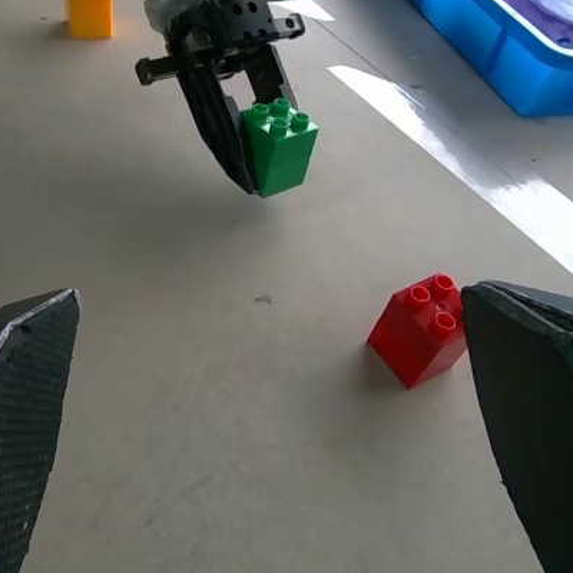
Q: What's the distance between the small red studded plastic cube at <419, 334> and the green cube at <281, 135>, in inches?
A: 4.6 inches.
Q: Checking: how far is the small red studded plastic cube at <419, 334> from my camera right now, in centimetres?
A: 23.6 centimetres.
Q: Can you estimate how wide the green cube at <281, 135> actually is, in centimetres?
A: 3.5 centimetres.
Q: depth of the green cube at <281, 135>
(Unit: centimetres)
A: 28.4 centimetres.
